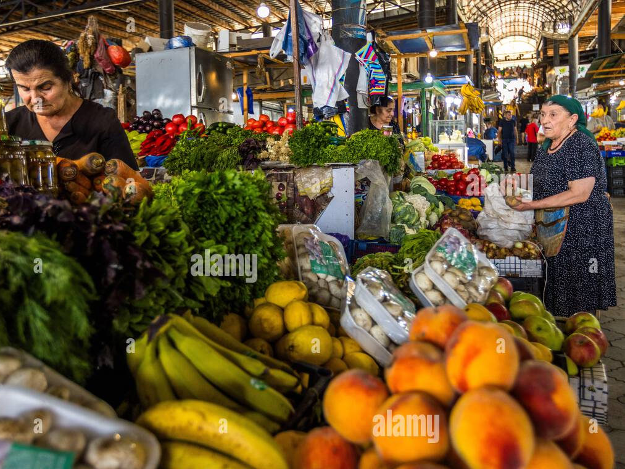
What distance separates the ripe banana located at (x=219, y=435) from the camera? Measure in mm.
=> About 735 mm
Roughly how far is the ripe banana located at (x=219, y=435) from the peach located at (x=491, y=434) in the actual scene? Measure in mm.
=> About 246 mm
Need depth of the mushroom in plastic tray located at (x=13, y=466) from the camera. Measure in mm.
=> About 598 mm
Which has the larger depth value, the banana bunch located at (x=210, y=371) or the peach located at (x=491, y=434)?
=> The banana bunch
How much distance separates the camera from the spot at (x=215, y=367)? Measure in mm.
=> About 845 mm
